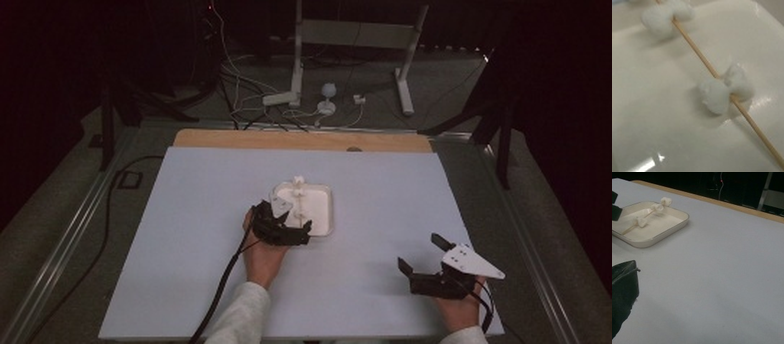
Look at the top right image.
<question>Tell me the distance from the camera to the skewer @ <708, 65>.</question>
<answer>16.1 cm.</answer>
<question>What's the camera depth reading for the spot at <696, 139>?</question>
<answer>13.6 cm.</answer>
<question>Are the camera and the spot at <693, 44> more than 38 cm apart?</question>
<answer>Nope.</answer>
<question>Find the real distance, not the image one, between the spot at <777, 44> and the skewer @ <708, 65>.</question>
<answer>5.1 cm.</answer>
